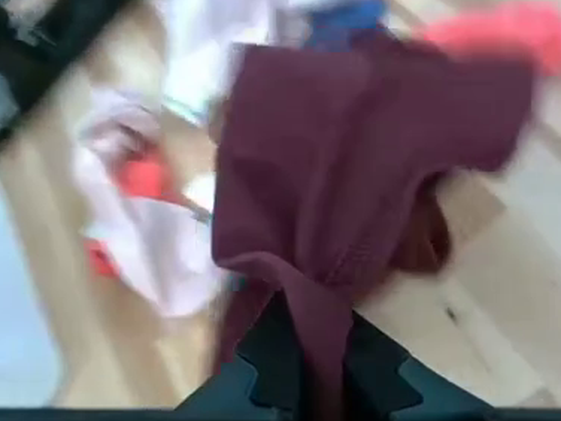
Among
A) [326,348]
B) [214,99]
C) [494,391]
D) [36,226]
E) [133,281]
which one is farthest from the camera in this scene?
[36,226]

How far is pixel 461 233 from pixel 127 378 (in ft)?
0.77

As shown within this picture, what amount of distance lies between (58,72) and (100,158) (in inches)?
7.98

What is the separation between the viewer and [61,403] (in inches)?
13.54

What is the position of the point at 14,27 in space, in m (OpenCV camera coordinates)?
(-0.243, -0.166, 0.434)

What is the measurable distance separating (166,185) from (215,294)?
91 mm

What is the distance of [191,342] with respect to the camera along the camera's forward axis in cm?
31.0

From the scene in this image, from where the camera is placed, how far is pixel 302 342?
0.261 ft

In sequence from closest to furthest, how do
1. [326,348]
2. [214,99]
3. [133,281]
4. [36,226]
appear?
[326,348] → [133,281] → [214,99] → [36,226]

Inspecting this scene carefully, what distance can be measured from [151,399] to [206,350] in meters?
0.05

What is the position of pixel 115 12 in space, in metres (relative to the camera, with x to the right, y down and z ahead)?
(-0.154, -0.184, 0.449)

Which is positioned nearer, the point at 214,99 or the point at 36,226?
the point at 214,99

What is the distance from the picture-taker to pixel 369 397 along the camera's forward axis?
0.06 metres

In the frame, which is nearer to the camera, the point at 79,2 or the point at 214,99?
the point at 214,99

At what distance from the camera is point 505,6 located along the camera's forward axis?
28.3 centimetres

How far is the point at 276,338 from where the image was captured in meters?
0.08

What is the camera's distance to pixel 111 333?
0.34 metres

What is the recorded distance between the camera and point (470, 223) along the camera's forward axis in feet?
0.84

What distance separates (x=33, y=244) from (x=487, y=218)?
0.36 m

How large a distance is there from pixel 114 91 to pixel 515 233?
274 mm

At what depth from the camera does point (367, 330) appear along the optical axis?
8.3cm

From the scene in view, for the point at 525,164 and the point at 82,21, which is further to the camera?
the point at 82,21

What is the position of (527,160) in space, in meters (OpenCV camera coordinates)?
(0.126, -0.025, 0.252)
